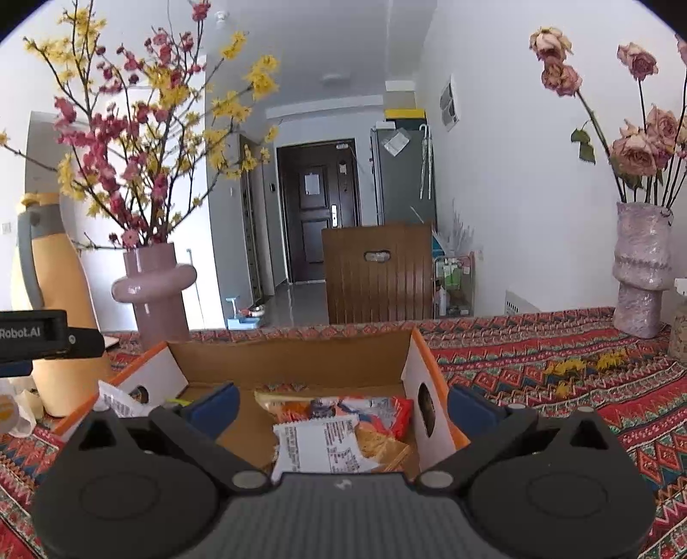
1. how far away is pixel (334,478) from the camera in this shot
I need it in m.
0.06 m
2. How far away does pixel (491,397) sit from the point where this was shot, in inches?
13 in
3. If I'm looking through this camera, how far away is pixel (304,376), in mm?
379 mm
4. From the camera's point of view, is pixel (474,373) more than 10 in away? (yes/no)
yes
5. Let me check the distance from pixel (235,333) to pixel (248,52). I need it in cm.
316 cm
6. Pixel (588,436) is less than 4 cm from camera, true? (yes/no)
no
